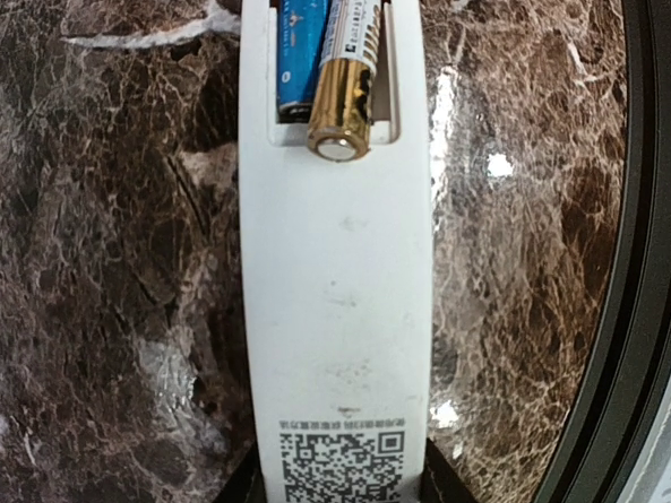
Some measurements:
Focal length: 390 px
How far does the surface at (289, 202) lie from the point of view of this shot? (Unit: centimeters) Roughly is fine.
7
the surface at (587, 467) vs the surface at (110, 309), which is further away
surface at (587, 467)
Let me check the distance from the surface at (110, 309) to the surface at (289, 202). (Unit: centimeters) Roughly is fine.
6
